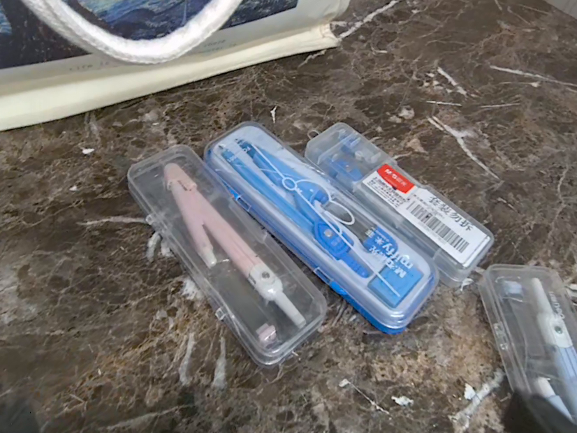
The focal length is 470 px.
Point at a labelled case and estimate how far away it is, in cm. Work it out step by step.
Position in the image: (357, 252)
Edges: (225, 134), (421, 307)
Size in the image = √((421 − 225)² + (307 − 134)²) = 261 px
True size ≈ 15.7 cm
Distance = focal length × true size / size in the image = 470 × 15.7 / 261 = 28.3 cm
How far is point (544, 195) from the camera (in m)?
0.334
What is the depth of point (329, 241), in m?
0.266
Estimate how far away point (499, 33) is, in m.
0.487
